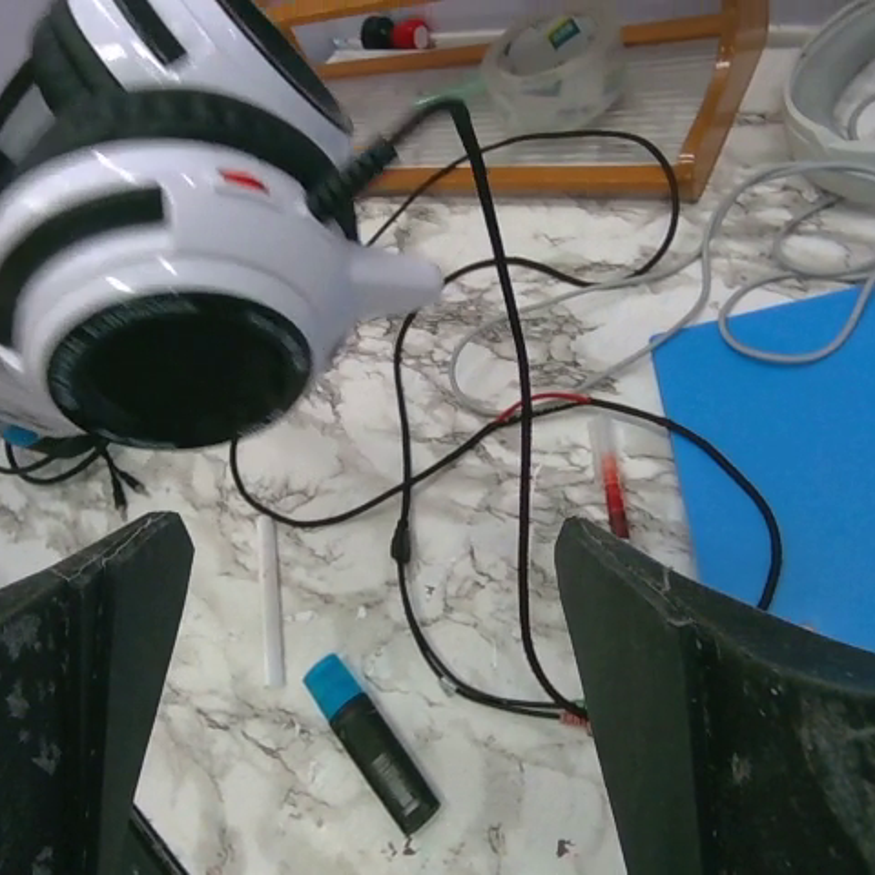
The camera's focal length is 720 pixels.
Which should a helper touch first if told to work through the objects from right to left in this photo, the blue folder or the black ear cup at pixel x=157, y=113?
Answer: the blue folder
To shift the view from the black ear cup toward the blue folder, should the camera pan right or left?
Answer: right
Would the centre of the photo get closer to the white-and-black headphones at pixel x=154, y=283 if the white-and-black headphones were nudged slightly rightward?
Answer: yes
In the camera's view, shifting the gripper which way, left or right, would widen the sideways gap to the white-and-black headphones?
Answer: right
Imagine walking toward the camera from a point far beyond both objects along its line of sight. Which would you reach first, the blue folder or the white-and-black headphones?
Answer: the blue folder
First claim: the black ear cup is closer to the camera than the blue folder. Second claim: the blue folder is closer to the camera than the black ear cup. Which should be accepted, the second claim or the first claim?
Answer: the first claim
